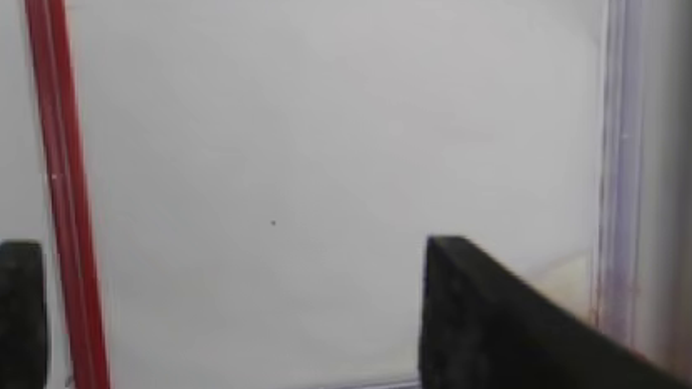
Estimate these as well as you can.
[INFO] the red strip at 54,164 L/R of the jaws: left
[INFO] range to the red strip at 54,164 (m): 0.235
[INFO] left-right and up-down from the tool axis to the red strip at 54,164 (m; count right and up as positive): -0.051, -0.031
